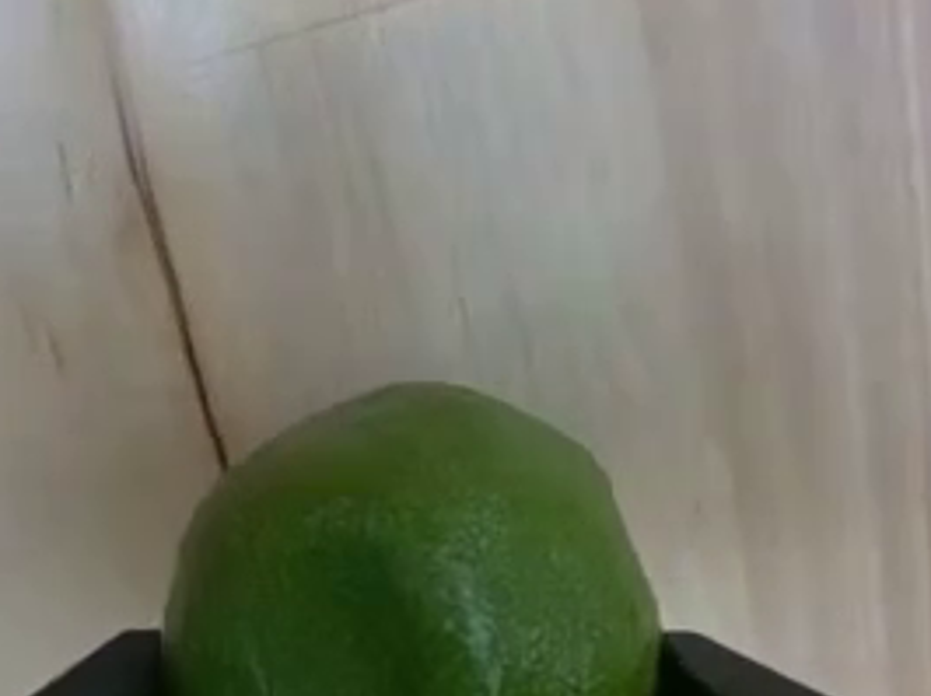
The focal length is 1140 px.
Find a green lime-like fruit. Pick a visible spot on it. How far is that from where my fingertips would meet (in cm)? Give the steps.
Where the fingertips would meet: pixel (435, 691), depth ≈ 10.9 cm
Green lime-like fruit: pixel (414, 613), depth ≈ 8.6 cm
Forward = object depth - fingertip depth = 8.6 - 10.9 = -2.3 cm
Right of the fingertips ≈ -0.4 cm
Down from the fingertips ≈ -1.0 cm
Straight-line distance = √(forward² + right² + down²) = √((-2.3)² + (-0.4)² + (-1.0)²) = 2.5 cm
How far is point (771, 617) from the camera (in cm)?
12.6
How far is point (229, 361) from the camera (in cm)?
11.6
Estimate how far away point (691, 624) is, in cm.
12.6
